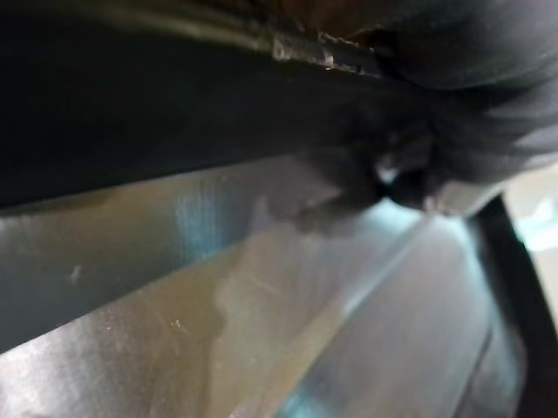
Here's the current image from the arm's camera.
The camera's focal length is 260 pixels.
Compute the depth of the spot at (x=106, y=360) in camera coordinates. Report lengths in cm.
6.4 cm
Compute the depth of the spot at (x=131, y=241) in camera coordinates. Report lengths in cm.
7.3 cm
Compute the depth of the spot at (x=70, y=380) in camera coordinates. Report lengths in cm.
6.0 cm
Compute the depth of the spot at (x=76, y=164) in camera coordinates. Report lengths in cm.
5.8 cm
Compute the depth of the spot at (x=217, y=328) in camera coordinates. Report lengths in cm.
8.1 cm
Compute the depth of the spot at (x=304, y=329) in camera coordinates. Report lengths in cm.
9.9 cm
